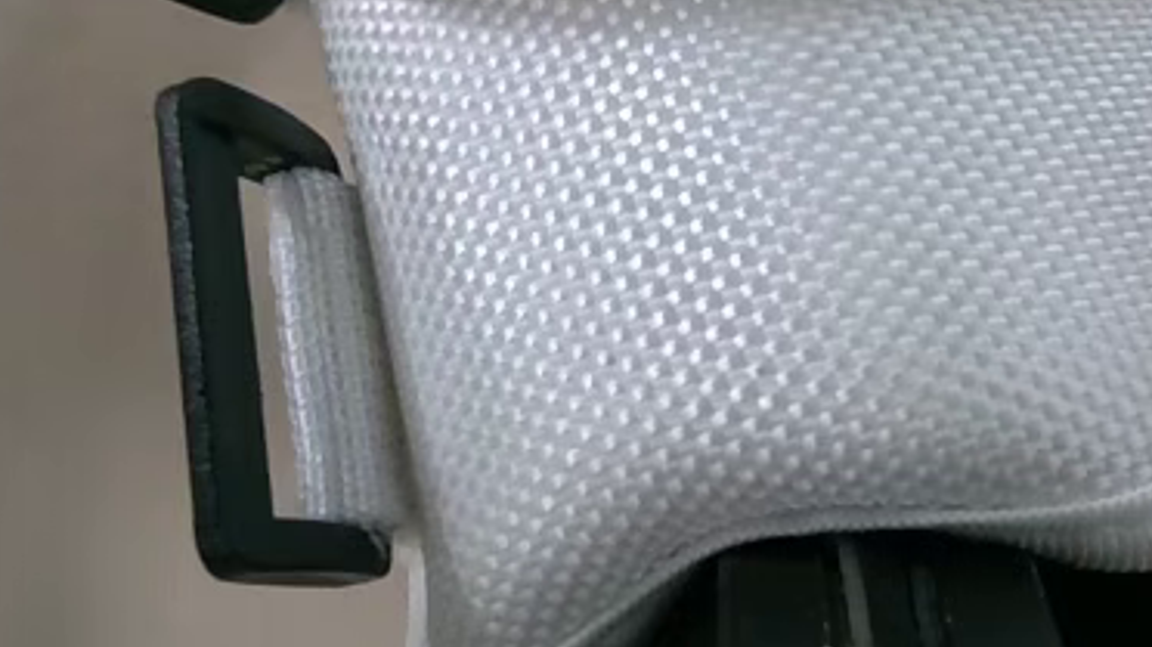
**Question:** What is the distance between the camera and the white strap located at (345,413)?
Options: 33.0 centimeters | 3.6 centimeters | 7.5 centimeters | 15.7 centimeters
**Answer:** 7.5 centimeters

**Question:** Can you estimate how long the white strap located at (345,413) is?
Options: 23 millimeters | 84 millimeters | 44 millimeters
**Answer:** 23 millimeters

